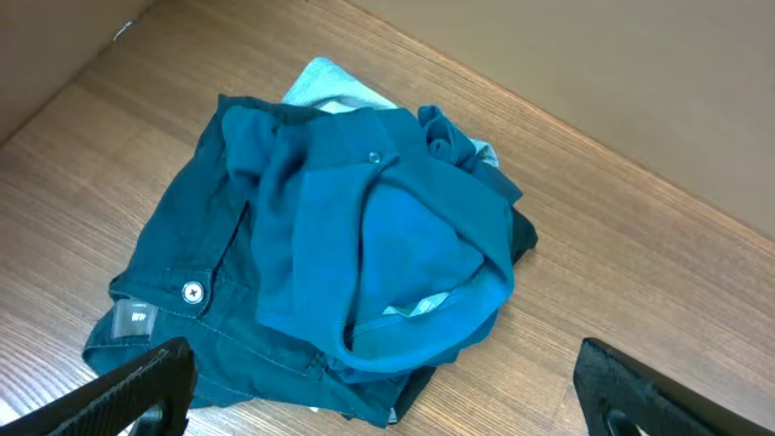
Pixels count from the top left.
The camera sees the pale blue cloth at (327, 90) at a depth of 40.2 centimetres.
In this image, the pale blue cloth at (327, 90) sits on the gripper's left.
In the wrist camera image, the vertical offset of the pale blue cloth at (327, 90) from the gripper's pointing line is 1.4 centimetres up.
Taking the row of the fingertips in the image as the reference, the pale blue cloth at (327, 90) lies above it.
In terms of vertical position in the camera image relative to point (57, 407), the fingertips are further up.
